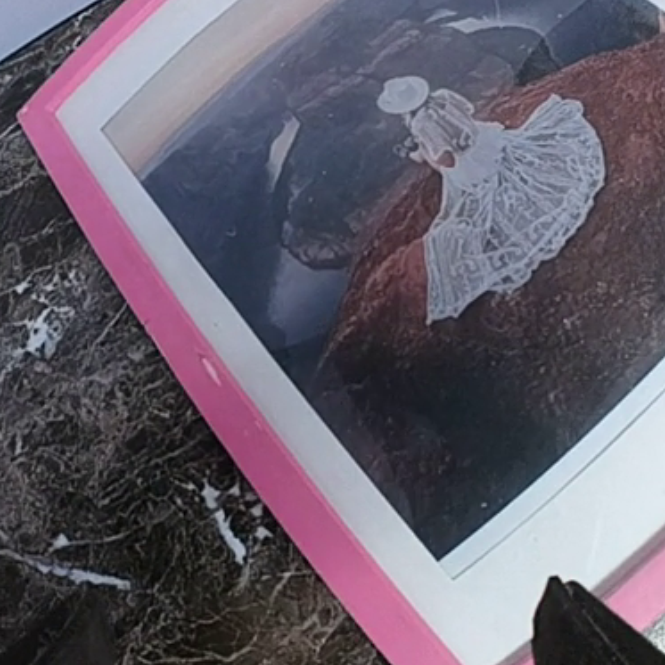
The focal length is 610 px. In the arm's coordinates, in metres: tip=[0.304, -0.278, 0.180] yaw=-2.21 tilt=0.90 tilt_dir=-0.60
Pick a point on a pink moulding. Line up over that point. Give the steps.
Pink moulding: at (644, 592)
Where the gripper would land: (344, 606)
Offset right in the image ≈ 0.116 m
Offset up in the image ≈ -0.007 m (measured parallel to the ground, though from here the point appears above the landing spot)
Image right, in the arm's axes = (cos(yaw), sin(yaw)) = (cos(-2.21), sin(-2.21)) = (-0.597, -0.803)
Image up, in the arm's axes = (-sin(yaw), cos(yaw)) = (0.803, -0.597)
Move = offset right × image right + offset up × image up = 0.116 × (-0.597, -0.803) + (-0.007) × (0.803, -0.597) = (-0.075, -0.089) m
Goal = tip + move = (0.304, -0.278) + (-0.075, -0.089) = (0.229, -0.367) m
Length of the move = √((-0.075)² + (-0.089)²) = 0.116 m
Lined up before moving (within 0.02 m)? 0.116 ≥ 0.02, so no
